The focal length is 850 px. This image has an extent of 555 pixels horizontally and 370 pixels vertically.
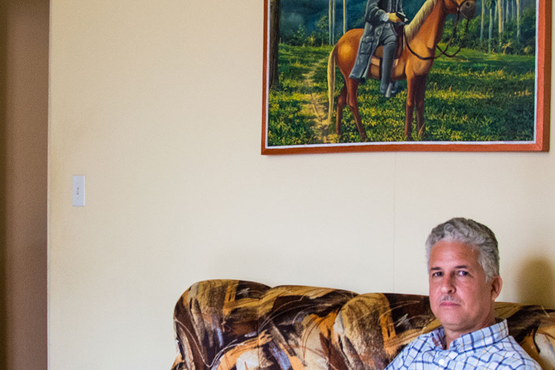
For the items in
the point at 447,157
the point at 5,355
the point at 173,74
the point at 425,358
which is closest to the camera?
the point at 425,358

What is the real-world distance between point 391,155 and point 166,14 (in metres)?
1.14

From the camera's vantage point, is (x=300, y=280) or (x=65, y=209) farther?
(x=65, y=209)

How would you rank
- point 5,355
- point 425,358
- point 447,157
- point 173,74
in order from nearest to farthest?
point 425,358, point 447,157, point 173,74, point 5,355

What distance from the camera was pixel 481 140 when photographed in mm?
2358

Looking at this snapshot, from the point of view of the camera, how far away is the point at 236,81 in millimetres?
2956

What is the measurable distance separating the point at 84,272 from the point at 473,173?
5.82ft

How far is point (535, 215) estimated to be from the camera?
2.28 m

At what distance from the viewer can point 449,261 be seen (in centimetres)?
201

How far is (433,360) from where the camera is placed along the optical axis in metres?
2.01

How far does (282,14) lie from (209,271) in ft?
3.05

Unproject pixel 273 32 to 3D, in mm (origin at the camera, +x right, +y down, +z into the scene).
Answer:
(-15, -501, 2820)

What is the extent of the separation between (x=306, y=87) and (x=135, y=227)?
0.97 meters

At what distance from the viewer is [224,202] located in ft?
9.79

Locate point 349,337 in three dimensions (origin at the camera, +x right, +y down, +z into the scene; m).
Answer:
(0.19, 0.40, 2.24)

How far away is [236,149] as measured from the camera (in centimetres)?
295

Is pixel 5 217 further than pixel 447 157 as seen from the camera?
Yes

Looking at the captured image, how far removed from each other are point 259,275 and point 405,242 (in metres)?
0.58

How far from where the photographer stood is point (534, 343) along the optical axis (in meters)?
2.00

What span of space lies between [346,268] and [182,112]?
35.7 inches

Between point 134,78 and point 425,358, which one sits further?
point 134,78

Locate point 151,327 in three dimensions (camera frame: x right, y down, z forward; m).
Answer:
(-0.48, 0.54, 3.19)

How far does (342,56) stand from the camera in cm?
265
